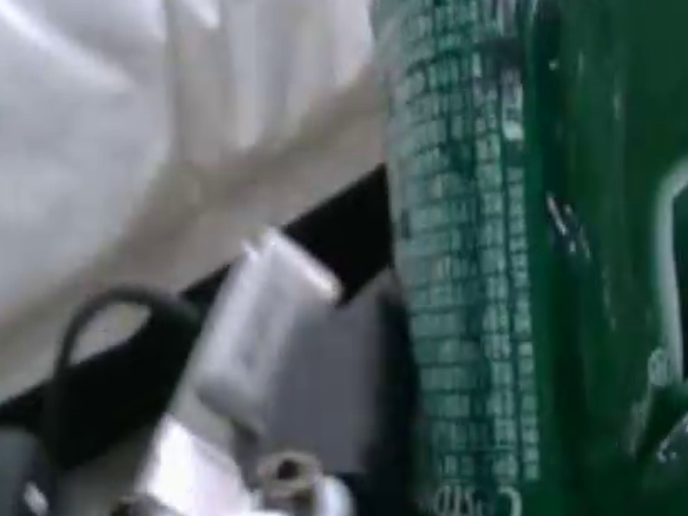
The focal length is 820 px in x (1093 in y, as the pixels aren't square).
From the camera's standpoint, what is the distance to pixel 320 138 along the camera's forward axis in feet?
2.314

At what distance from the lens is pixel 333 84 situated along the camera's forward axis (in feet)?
2.272

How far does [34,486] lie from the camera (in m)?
0.211

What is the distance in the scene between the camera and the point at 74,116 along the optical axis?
24.94 inches

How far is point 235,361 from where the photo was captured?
0.231 m

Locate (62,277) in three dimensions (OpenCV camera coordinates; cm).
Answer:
(-20.4, 1.2, 64.7)

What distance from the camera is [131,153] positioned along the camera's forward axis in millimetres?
650

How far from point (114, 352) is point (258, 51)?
8.59 inches

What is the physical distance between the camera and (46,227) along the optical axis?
63.6cm

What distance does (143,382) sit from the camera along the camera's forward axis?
745 millimetres

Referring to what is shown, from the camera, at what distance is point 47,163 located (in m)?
0.630

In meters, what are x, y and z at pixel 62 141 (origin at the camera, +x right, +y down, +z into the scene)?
(-0.197, -0.061, 0.632)

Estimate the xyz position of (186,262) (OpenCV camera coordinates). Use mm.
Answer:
(-124, 4, 696)
